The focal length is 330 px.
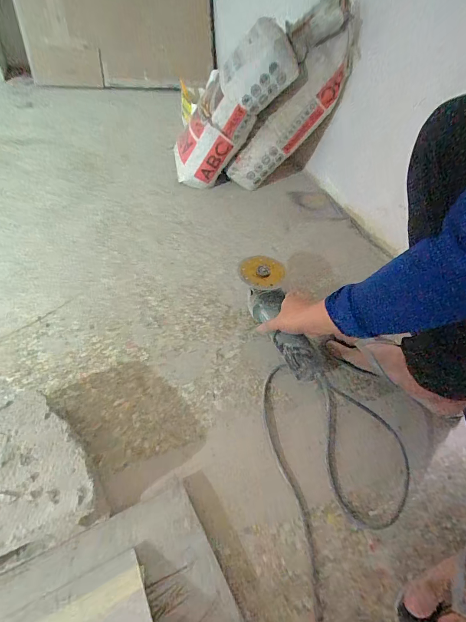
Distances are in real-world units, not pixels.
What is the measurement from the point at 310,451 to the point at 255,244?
0.578 meters

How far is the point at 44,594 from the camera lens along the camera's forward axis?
0.383 metres

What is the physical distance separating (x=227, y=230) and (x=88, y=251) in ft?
1.266

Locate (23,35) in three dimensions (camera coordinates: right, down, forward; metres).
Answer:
(-1.029, -1.348, 1.635)

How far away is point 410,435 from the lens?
591 millimetres

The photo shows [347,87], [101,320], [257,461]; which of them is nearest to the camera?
[257,461]

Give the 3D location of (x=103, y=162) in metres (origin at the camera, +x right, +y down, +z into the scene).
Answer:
(-0.480, -0.550, 1.235)

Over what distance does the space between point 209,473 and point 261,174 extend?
0.961 m

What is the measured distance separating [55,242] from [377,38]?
107.5cm

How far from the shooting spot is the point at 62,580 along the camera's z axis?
0.392 m

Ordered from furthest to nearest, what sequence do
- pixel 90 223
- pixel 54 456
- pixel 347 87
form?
pixel 347 87
pixel 90 223
pixel 54 456

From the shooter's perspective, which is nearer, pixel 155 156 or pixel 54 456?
pixel 54 456

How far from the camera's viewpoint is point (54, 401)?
570 millimetres

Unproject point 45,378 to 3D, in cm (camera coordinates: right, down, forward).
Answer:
(-33.6, 12.1, 59.8)

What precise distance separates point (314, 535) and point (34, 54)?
7.583 ft

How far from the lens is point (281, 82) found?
0.938 m

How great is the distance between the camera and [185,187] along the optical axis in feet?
3.635

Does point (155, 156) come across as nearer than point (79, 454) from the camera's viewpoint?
No

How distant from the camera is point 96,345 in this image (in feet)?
2.158

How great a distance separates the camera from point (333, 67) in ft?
3.466

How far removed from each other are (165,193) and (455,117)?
83.7cm

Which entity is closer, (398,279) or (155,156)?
(398,279)

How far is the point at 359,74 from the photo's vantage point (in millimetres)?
1027
